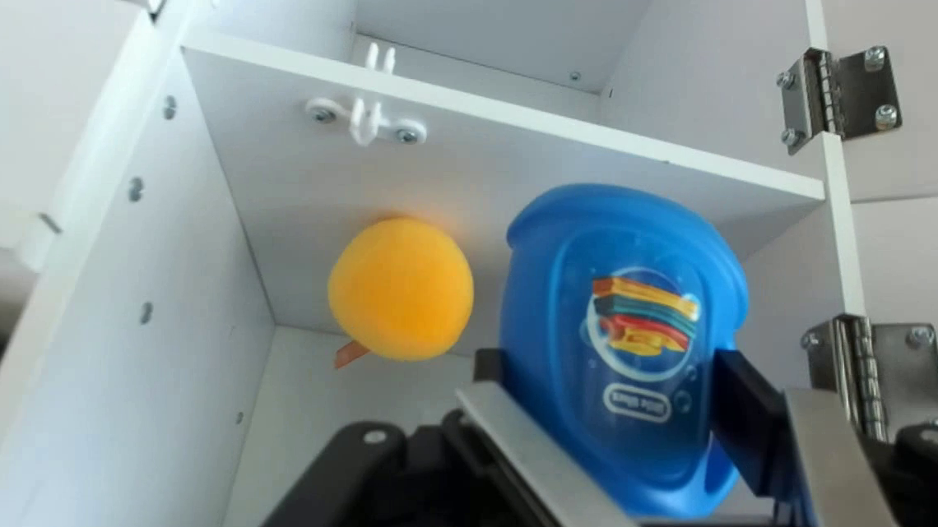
[request] In this image, is the round yellow toy located at [402, 287] narrower than 200 millimeters? (Y/N)
[reply] Y.
[request] Who's closer to the camera, the round yellow toy located at [402, 287] or the blue bottle located at [627, 328]?
[reply] The blue bottle.
